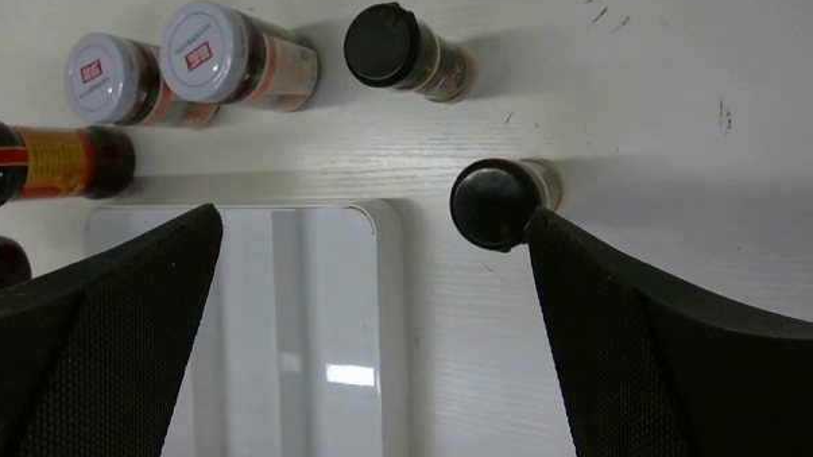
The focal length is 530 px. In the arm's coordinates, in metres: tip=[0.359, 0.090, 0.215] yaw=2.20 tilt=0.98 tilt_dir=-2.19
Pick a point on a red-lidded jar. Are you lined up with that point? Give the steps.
Red-lidded jar: pixel (2, 162)
Spot straight below the gripper: (472, 202)
Offset right in the image ≈ -0.332 m
Offset up in the image ≈ 0.018 m
Image right, in the arm's axes = (cos(yaw), sin(yaw)) = (cos(2.20), sin(2.20)) = (-0.589, 0.808)
Image up, in the arm's axes = (-sin(yaw), cos(yaw)) = (-0.808, -0.589)
Move = offset right × image right + offset up × image up = -0.332 × (-0.589, 0.808) + 0.018 × (-0.808, -0.589) = (0.181, -0.279) m
Goal = tip + move = (0.359, 0.090) + (0.181, -0.279) = (0.540, -0.189) m
Length of the move = √(0.181² + (-0.279)²) = 0.333 m
Lined up (within 0.02 m)? 0.333 ≥ 0.02, so no
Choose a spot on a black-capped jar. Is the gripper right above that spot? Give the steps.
Black-capped jar: pixel (391, 50)
Spot straight below the gripper: (472, 202)
Offset right in the image ≈ -0.039 m
Offset up in the image ≈ 0.070 m
Image right, in the arm's axes = (cos(yaw), sin(yaw)) = (cos(2.20), sin(2.20)) = (-0.589, 0.808)
Image up, in the arm's axes = (-sin(yaw), cos(yaw)) = (-0.808, -0.589)
Move = offset right × image right + offset up × image up = -0.039 × (-0.589, 0.808) + 0.070 × (-0.808, -0.589) = (-0.034, -0.073) m
Goal = tip + move = (0.359, 0.090) + (-0.034, -0.073) = (0.325, 0.017) m
Length of the move = √((-0.034)² + (-0.073)²) = 0.081 m
Lined up (within 0.02 m)? 0.081 ≥ 0.02, so no
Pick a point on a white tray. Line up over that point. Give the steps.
White tray: pixel (295, 387)
Spot straight below the gripper: (472, 202)
Offset right in the image ≈ -0.165 m
Offset up in the image ≈ -0.147 m
Image right, in the arm's axes = (cos(yaw), sin(yaw)) = (cos(2.20), sin(2.20)) = (-0.589, 0.808)
Image up, in the arm's axes = (-sin(yaw), cos(yaw)) = (-0.808, -0.589)
Move = offset right × image right + offset up × image up = -0.165 × (-0.589, 0.808) + (-0.147) × (-0.808, -0.589) = (0.216, -0.047) m
Goal = tip + move = (0.359, 0.090) + (0.216, -0.047) = (0.575, 0.043) m
Length of the move = √(0.216² + (-0.047)²) = 0.221 m
Already lined up (within 0.02 m)? 0.221 ≥ 0.02, so no
